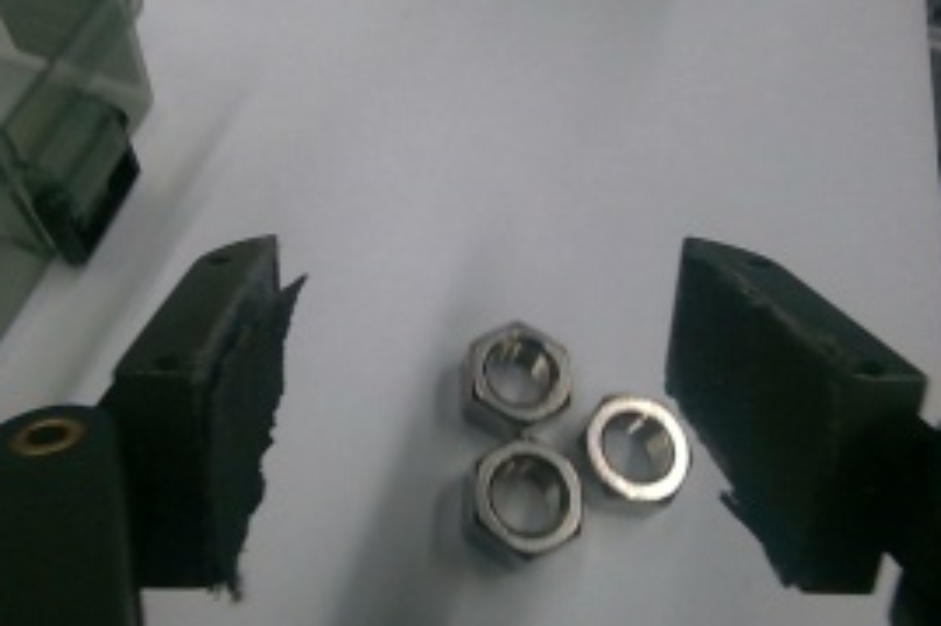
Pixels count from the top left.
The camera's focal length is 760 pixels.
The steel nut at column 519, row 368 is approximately 2.1 cm in width.
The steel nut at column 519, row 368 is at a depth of 16.3 cm.
